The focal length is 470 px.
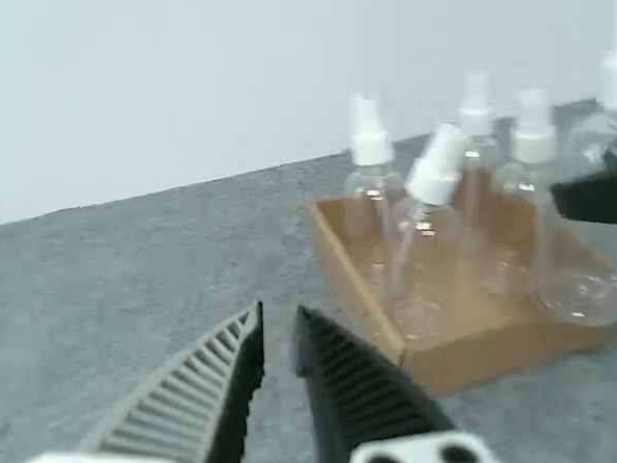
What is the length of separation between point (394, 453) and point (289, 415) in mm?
226

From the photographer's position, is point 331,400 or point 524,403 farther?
point 524,403

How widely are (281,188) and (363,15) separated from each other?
0.716ft

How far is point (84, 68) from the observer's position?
492mm

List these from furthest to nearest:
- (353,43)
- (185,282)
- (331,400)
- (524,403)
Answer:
(353,43)
(185,282)
(524,403)
(331,400)

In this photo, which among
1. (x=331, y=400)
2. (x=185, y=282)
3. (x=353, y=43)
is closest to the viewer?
(x=331, y=400)

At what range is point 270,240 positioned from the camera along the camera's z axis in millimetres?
432

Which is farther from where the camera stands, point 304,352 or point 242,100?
point 242,100

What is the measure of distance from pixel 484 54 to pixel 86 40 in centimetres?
45.3

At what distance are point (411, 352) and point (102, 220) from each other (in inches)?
14.22

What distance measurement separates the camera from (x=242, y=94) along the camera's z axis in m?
0.556

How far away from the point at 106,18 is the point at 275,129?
21.3cm

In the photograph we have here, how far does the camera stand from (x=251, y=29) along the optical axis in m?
0.518

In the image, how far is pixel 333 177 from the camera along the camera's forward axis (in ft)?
1.692

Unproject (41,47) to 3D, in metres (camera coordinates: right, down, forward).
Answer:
(-0.263, -0.181, 0.467)

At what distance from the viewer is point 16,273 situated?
0.430m

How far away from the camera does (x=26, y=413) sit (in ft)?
1.008

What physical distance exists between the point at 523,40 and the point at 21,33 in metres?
0.561

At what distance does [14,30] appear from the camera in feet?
1.480

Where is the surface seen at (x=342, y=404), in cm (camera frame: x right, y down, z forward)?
(0.7, 3.4, 9.1)

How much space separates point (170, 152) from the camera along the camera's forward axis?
570 mm

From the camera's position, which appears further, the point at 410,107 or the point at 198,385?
the point at 410,107

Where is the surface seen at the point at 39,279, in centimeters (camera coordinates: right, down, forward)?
(-23.8, 4.2, 41.8)
